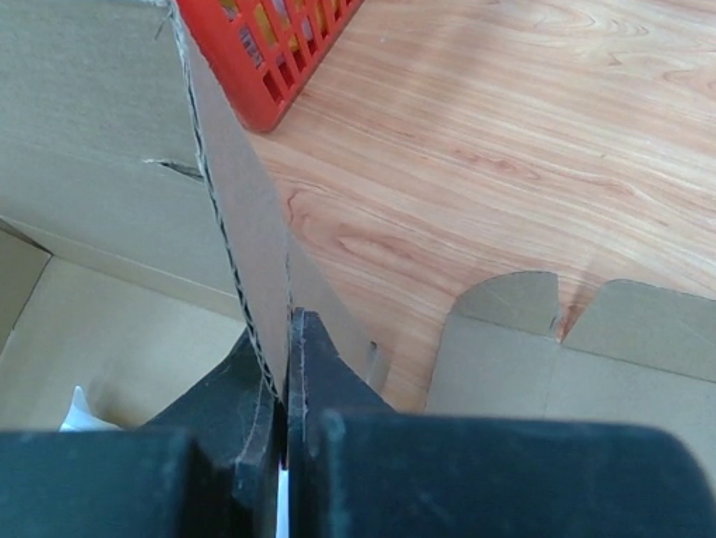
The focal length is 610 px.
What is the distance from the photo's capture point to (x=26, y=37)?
0.088 meters

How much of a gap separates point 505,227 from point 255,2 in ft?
0.631

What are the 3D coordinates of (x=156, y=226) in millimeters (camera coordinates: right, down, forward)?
(-59, -13, 170)

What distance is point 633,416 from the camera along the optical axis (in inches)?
13.07

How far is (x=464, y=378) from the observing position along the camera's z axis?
346 millimetres

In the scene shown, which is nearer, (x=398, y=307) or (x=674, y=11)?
(x=398, y=307)

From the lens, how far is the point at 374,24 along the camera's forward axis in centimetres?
42.9

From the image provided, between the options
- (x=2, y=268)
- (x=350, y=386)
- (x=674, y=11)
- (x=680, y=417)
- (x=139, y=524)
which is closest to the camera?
(x=139, y=524)

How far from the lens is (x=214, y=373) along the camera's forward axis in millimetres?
99

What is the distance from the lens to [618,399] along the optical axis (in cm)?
33.5

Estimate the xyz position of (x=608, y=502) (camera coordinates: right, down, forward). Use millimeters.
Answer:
(13, 12, 33)

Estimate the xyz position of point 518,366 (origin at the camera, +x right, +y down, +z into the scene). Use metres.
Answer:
(0.086, 0.053, 0.346)

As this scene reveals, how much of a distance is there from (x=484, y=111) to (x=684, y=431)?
0.697ft

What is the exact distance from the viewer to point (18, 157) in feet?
0.491

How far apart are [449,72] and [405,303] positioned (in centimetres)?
16.0

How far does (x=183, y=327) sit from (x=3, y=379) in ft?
0.449

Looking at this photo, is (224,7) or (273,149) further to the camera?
(273,149)

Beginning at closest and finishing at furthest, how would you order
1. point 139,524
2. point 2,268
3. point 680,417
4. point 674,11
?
point 139,524 < point 680,417 < point 2,268 < point 674,11

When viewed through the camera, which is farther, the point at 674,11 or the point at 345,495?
the point at 674,11

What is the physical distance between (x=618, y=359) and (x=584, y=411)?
33mm

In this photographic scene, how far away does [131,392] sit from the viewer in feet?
1.227

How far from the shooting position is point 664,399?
1.091 feet

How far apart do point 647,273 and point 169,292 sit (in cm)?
28.3
